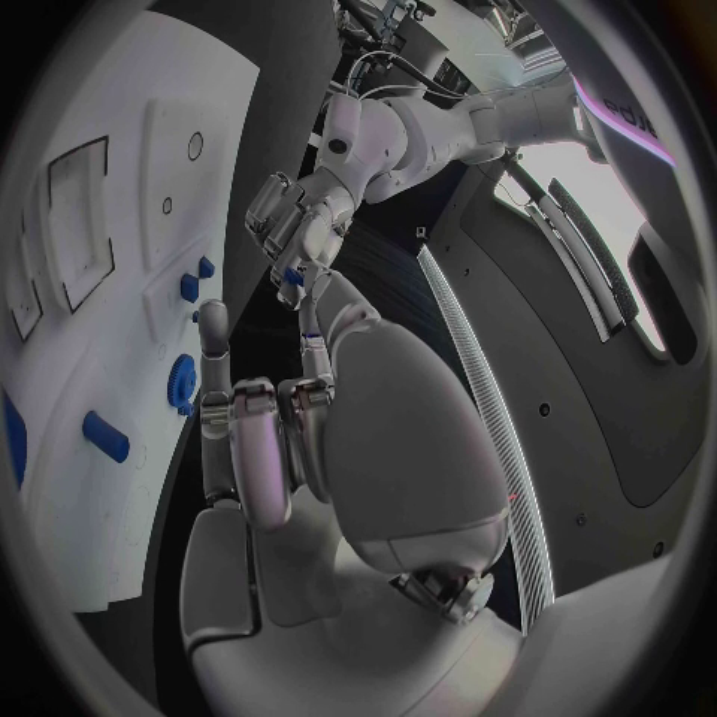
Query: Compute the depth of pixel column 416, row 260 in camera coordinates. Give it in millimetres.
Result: The camera is 2384 mm from pixel column 416, row 260.
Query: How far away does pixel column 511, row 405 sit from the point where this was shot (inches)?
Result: It's about 47.0 in away.
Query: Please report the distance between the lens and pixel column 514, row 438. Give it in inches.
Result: 43.4 in.
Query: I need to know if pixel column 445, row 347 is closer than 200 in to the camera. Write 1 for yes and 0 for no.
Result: 1
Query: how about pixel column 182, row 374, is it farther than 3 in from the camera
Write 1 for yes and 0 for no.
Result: 1
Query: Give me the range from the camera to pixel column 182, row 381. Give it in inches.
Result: Estimated at 8.2 in.
